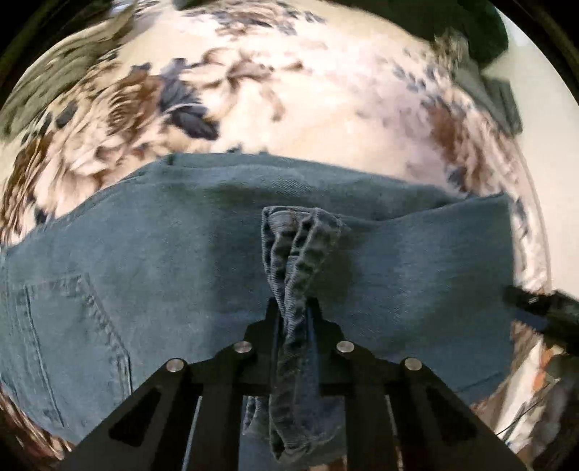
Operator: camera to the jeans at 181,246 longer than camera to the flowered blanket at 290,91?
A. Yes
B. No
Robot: B
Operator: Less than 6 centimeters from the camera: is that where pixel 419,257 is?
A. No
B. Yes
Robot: A
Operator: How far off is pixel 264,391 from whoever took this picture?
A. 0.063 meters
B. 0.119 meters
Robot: A
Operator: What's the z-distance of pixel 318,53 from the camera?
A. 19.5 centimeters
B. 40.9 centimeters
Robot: A
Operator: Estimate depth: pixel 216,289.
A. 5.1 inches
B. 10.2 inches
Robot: A
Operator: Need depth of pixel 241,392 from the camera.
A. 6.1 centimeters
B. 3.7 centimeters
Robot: A
